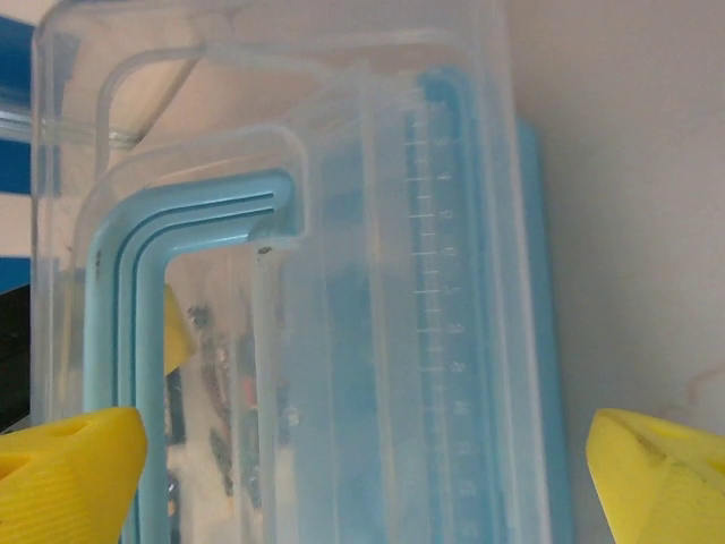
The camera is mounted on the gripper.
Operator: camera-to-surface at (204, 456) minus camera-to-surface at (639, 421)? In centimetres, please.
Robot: about 48.9 cm
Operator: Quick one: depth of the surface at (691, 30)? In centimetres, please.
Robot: about 18.3 cm
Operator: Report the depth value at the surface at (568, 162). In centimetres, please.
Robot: about 22.1 cm
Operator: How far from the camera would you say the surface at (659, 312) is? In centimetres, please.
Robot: about 19.0 cm
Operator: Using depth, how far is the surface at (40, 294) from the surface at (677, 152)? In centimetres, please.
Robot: about 28.0 cm
